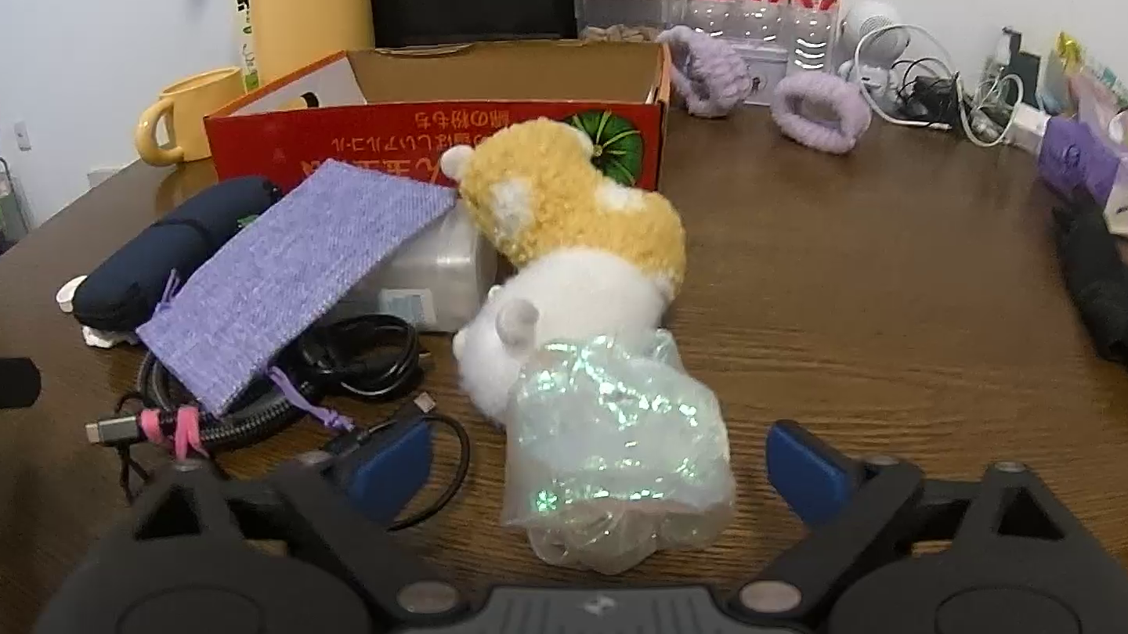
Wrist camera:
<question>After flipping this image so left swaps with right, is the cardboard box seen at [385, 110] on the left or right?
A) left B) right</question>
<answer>B) right</answer>
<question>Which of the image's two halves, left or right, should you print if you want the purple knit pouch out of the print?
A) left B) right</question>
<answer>B) right</answer>
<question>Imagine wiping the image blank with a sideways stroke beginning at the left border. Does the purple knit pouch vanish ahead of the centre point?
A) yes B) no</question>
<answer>A) yes</answer>
